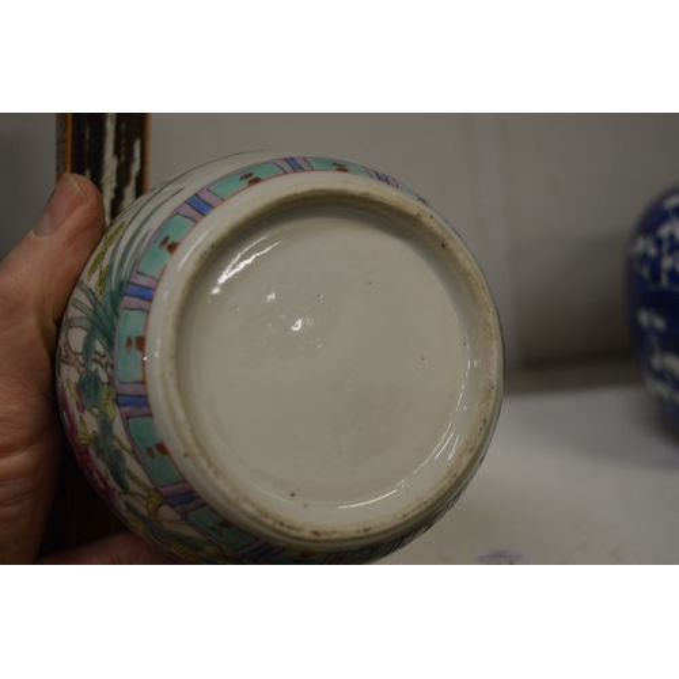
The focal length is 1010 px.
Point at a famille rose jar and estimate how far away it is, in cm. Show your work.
Pixel: (281, 364)
Opposite edges: (57, 368), (501, 356)
Apparent size = √((501 - 57)² + (368 - 356)²) = 444 px
Physical size ≈ 12.0 cm
Depth = focal length × physical size / apparent size = 1010 × 12.0 / 444 = 27.3 cm
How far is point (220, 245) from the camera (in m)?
0.27
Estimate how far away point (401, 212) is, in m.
0.28
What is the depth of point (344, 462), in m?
0.28
